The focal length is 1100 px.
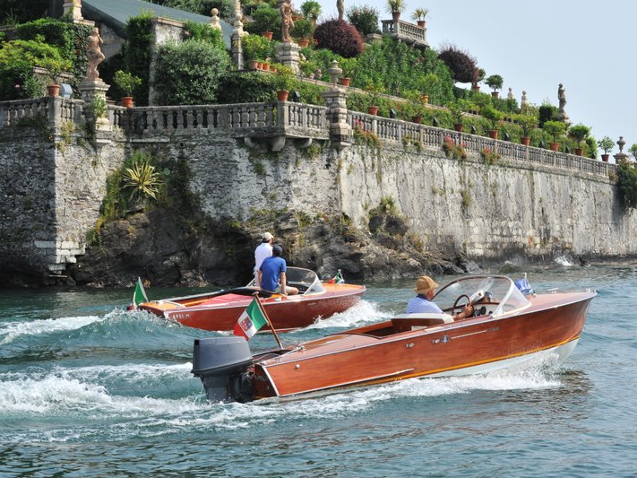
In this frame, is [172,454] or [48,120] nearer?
[172,454]

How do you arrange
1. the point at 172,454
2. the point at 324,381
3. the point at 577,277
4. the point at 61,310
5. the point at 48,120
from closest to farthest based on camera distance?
the point at 172,454, the point at 324,381, the point at 61,310, the point at 48,120, the point at 577,277

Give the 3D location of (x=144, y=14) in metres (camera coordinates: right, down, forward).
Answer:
(-5.04, -6.49, 31.89)

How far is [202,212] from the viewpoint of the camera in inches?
1096

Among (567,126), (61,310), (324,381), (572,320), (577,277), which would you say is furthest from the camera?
(567,126)

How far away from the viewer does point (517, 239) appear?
1512 inches

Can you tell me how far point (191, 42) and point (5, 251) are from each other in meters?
8.08

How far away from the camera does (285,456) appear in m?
11.3

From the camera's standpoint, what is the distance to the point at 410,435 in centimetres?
1226

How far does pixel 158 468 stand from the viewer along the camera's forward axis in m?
10.7

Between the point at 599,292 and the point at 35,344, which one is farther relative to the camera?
the point at 599,292

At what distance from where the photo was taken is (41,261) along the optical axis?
86.8 feet

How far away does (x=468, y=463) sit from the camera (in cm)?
1122

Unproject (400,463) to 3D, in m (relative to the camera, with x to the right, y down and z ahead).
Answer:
(0.84, 2.27, 11.16)

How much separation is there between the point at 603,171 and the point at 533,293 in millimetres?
30701

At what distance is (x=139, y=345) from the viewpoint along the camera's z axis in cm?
1762

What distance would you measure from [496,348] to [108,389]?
5.40 metres

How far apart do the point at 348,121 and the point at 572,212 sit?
16423 millimetres

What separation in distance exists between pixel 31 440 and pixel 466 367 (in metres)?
6.19

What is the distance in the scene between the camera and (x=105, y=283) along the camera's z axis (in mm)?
27292

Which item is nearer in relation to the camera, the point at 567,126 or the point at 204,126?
the point at 204,126

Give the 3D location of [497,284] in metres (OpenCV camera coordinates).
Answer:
(2.65, 0.68, 16.26)

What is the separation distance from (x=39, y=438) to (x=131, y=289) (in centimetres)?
1568
